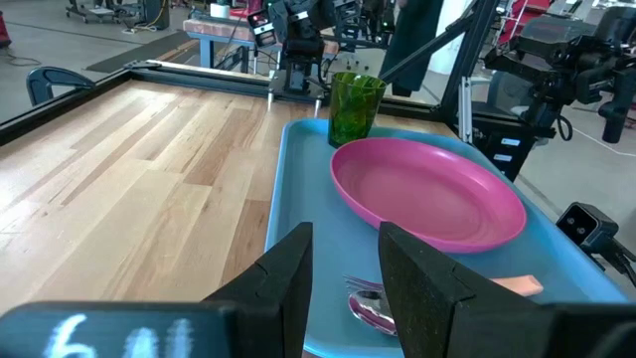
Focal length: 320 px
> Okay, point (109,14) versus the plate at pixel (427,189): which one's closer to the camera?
The plate at pixel (427,189)
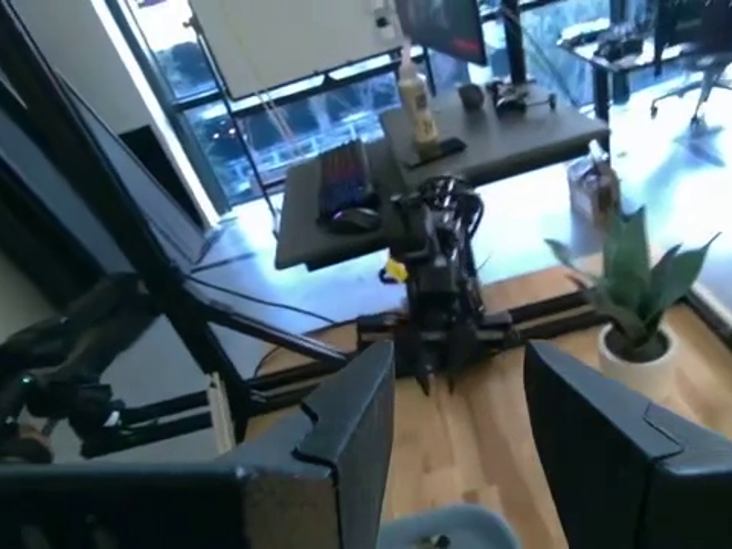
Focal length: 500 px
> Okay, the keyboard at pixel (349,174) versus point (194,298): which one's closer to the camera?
Point (194,298)
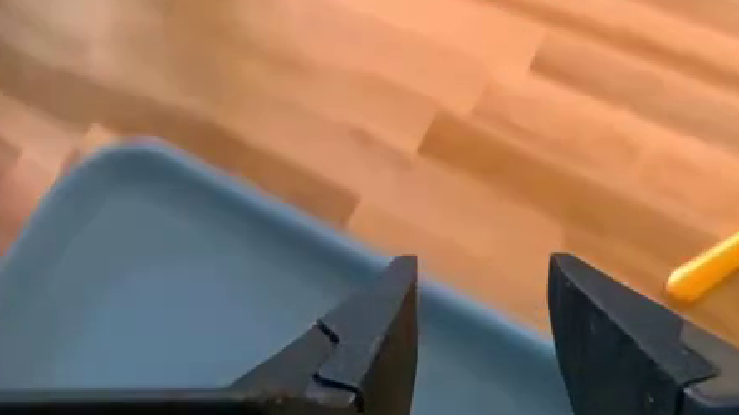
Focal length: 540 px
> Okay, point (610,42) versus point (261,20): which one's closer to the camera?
Point (610,42)
